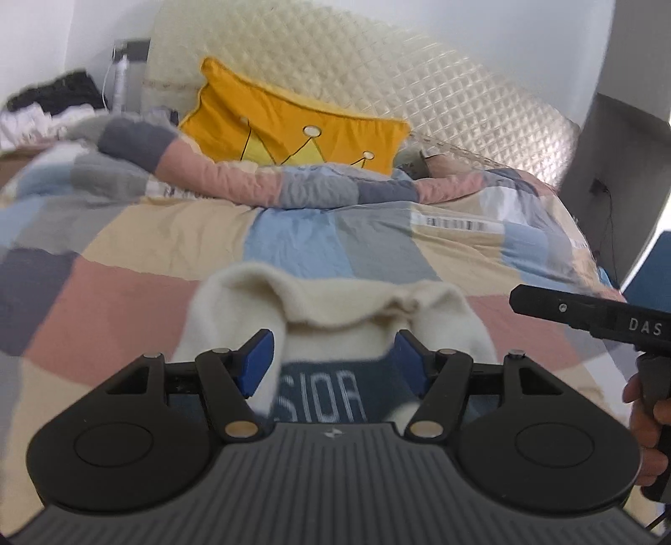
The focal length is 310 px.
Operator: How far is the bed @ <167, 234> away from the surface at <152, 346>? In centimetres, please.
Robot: about 20.9 cm
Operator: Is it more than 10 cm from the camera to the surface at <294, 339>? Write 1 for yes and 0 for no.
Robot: 1
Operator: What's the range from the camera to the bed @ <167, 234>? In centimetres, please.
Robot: about 42.7 cm
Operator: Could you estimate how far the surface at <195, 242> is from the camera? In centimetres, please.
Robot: about 43.6 cm
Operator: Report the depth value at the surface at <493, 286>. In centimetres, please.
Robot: about 55.6 cm
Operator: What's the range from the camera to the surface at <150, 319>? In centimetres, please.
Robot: about 30.2 cm
